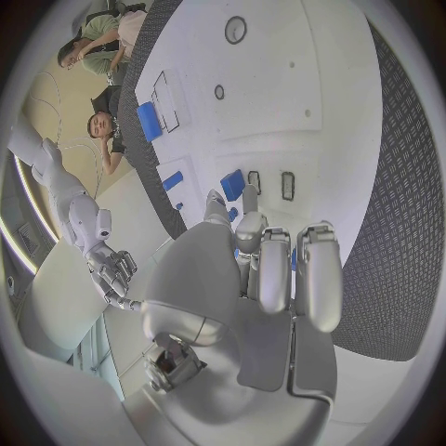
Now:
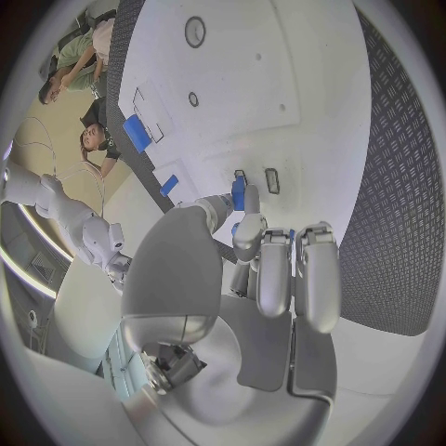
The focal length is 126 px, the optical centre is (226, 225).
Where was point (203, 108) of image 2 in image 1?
[228, 102]
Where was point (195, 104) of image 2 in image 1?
[220, 97]
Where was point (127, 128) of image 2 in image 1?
[140, 114]
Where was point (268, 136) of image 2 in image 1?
[289, 139]
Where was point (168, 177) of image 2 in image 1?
[172, 172]
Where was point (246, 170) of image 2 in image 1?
[262, 172]
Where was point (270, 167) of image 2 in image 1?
[288, 171]
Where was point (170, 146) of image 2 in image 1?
[181, 140]
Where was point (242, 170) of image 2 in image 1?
[258, 172]
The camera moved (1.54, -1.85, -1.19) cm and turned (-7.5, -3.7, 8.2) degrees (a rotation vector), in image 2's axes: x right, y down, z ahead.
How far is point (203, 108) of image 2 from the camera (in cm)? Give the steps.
Match in image 1: (228, 102)
Lens distortion: small
Without the rotation = (228, 102) rotated by (7.5, 3.7, -8.2) degrees = (215, 66)
Parallax in y = 66 - 108 = -42 px
Pixels from centre = 66 - 225 = -159 px
Depth = (focal length * move down - pixels from centre * move ahead) / parallax = (126 * (-1.85) - (-159) * (-1.19)) / (-42) = (-233.1 - 189.21) / (-42) = -422.31 / (-42) = 10.1 cm
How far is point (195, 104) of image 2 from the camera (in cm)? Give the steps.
Match in image 1: (220, 97)
Lens distortion: too large to triangulate
Depth by eye ~ 10.1 cm
